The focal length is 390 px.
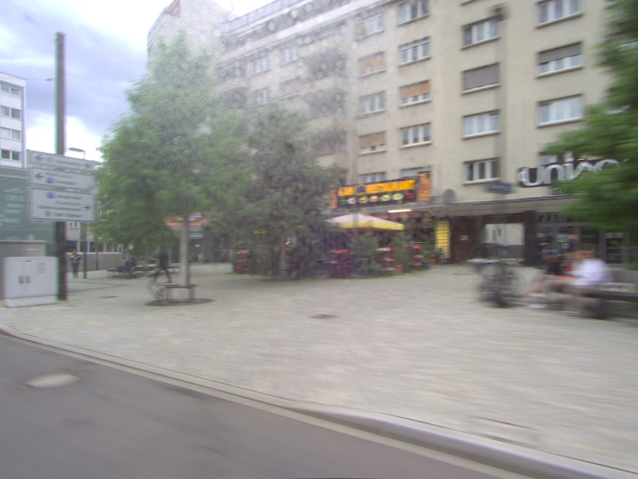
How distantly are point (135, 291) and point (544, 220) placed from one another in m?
25.3

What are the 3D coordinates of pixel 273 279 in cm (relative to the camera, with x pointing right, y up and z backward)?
(-220, -185, -1903)

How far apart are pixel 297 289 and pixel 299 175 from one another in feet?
15.4

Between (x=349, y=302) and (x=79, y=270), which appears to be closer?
(x=349, y=302)

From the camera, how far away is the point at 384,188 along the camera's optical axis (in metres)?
25.4

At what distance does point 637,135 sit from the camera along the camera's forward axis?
7787mm

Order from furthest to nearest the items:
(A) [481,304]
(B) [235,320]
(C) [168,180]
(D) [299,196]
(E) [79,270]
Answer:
(E) [79,270], (D) [299,196], (C) [168,180], (A) [481,304], (B) [235,320]

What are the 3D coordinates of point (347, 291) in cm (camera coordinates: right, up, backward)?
(99, -171, -1330)

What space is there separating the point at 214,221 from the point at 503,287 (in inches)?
412

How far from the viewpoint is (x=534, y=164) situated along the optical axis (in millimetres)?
22264

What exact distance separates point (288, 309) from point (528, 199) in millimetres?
18251

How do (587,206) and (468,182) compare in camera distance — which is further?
(468,182)

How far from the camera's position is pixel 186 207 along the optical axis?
1134 cm

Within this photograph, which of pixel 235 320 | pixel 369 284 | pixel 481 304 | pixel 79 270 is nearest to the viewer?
pixel 235 320

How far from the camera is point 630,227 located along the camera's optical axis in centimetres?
800

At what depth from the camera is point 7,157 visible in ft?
182

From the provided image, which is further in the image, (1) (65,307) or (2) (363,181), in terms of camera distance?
(2) (363,181)

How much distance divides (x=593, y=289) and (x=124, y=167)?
38.2 ft

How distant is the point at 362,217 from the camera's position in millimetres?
21178

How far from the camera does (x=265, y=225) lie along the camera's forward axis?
1704 cm

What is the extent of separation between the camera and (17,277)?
11195 millimetres

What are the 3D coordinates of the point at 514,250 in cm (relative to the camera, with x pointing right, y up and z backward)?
(2154, -118, -4230)

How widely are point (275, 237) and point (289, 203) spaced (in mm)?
3512
